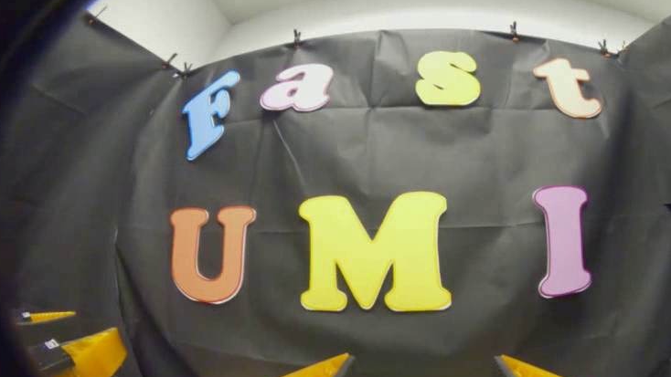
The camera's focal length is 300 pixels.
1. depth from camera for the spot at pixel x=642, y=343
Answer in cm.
33.9
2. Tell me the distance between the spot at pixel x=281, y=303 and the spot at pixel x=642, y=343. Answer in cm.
101.5
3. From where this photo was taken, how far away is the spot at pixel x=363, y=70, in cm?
92.3
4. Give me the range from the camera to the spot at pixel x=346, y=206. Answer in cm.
74.2
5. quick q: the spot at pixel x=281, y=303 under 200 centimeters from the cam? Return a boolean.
True
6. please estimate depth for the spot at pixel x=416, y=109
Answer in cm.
82.2
